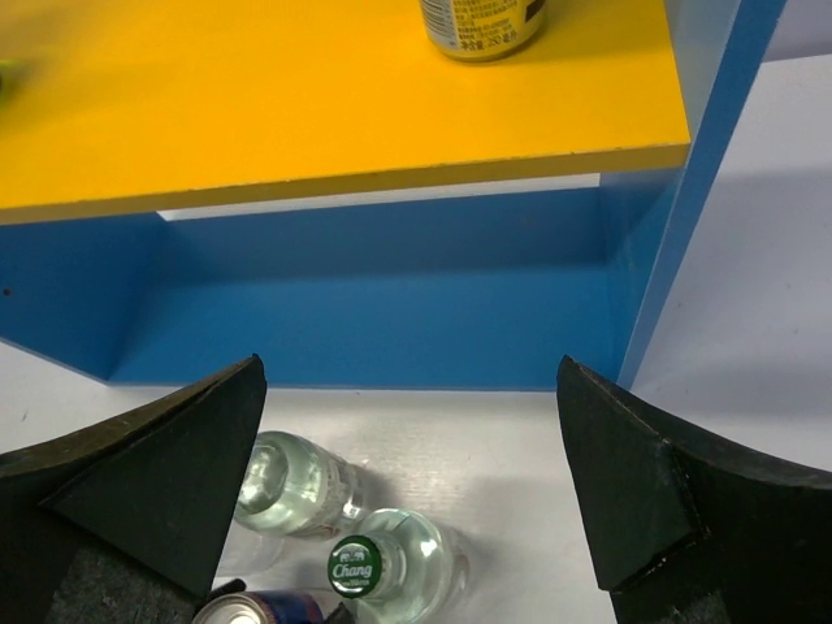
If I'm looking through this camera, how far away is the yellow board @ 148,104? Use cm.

25.5 centimetres

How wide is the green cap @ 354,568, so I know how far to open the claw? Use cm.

2.5 centimetres

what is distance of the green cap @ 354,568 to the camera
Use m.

0.235 metres

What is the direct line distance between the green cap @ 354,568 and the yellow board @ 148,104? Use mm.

248 millimetres

